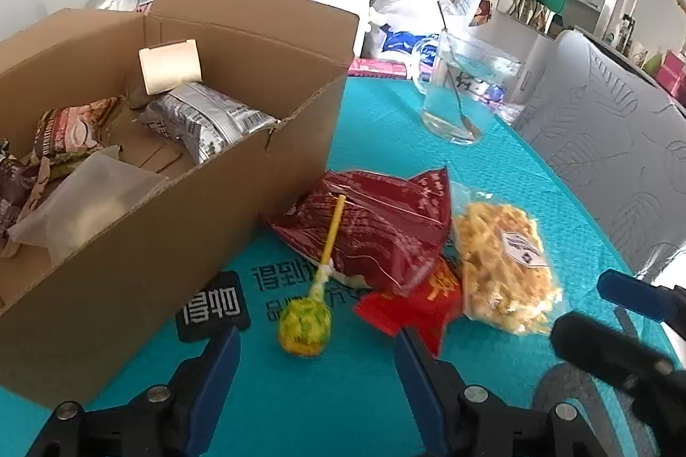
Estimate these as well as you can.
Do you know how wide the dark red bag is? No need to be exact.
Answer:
9 centimetres.
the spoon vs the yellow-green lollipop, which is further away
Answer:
The spoon.
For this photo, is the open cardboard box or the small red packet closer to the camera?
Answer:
The open cardboard box.
